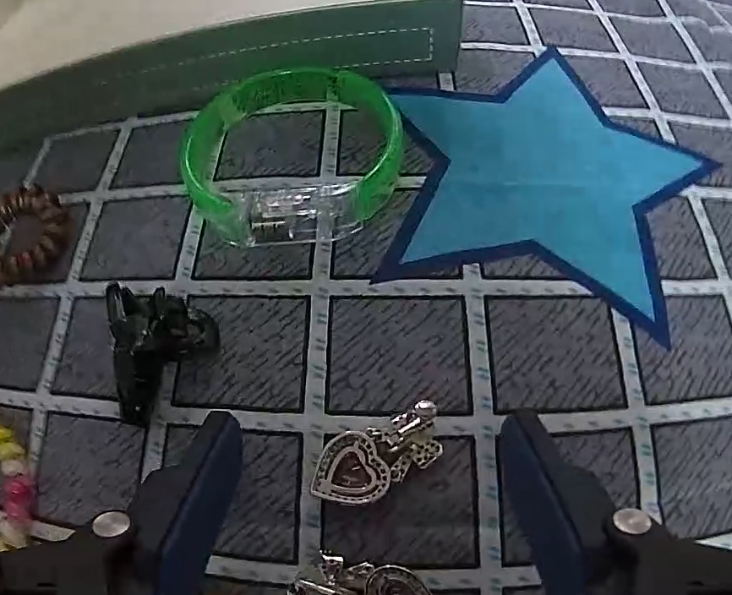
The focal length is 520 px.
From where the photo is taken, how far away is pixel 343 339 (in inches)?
5.56

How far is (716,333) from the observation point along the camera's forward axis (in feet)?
0.436

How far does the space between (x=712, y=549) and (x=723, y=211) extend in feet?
0.441

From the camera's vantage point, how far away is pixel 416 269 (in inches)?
5.90

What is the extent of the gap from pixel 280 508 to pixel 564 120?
0.162 metres

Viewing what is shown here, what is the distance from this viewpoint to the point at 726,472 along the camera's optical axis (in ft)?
0.371

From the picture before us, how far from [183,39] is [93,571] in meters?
0.169

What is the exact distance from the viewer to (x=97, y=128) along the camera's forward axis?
0.635ft

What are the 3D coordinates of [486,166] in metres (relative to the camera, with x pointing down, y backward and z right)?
(-0.044, -0.167, 0.040)

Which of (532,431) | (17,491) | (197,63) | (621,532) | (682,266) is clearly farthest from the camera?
(197,63)

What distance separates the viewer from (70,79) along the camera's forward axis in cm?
16.8

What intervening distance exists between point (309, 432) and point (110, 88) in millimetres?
153

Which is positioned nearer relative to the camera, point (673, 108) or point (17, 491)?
point (17, 491)

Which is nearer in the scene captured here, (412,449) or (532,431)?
(532,431)

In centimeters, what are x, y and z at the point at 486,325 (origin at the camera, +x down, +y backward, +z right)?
(0.8, -14.0, 3.3)

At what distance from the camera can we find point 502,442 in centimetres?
10.7

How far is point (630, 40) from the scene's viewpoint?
0.203 meters

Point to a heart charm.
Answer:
(353, 466)
